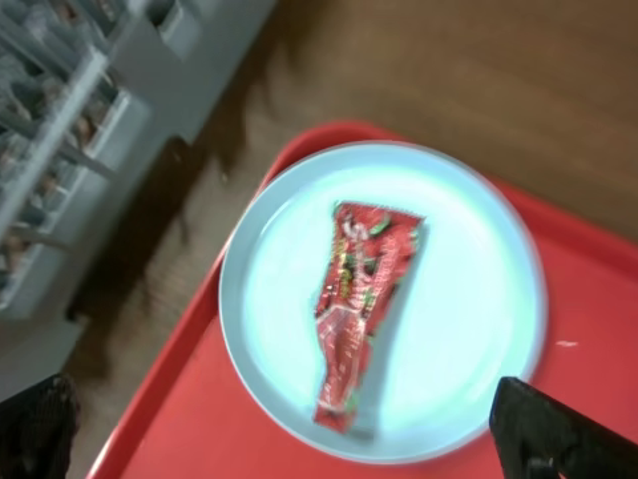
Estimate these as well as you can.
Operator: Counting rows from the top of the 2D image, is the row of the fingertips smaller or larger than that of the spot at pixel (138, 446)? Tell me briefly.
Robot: The row number is smaller for the fingertips.
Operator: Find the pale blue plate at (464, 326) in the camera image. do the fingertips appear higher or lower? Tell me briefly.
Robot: The fingertips are lower in the camera image.
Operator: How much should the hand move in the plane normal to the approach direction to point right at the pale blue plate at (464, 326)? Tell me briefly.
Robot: Move the gripper 10.5 centimeters right and 8.0 centimeters down.
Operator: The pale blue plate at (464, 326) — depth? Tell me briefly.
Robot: The depth of the pale blue plate is 25.2 centimeters.
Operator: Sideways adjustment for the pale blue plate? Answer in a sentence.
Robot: The side offset from the fingertips to the pale blue plate works out to 10.5 centimeters right.
